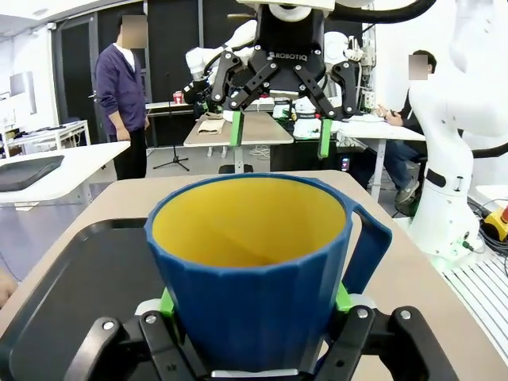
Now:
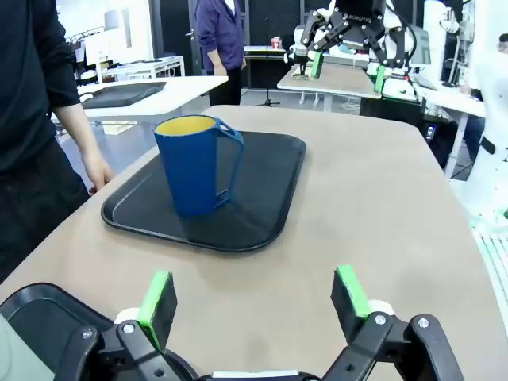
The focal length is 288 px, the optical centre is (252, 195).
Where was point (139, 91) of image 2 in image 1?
[34, 170]
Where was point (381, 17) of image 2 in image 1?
[320, 51]
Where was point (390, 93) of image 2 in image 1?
[302, 134]
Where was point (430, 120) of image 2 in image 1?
[344, 152]
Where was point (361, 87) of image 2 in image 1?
[273, 134]
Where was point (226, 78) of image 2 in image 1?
[128, 144]
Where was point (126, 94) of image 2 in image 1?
[21, 174]
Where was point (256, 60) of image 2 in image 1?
[160, 117]
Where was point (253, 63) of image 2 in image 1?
[157, 120]
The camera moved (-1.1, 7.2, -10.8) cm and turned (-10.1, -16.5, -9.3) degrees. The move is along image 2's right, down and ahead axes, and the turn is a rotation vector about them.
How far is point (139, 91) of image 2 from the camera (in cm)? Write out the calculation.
Match in image 1: (34, 170)
Lens distortion: too large to triangulate
Depth ≈ 102.6 cm
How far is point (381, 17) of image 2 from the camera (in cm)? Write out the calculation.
Match in image 1: (320, 51)
Lens distortion: too large to triangulate
Depth ≈ 30.6 cm
